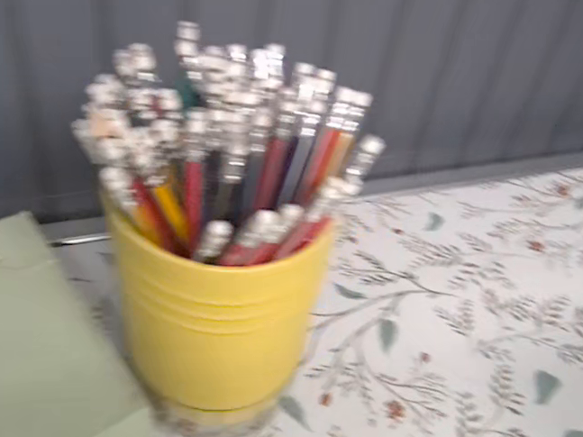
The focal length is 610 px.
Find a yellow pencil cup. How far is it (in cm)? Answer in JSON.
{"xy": [216, 325], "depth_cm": 28.7}
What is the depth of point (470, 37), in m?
0.521
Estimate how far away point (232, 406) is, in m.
0.341
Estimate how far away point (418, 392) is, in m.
0.422
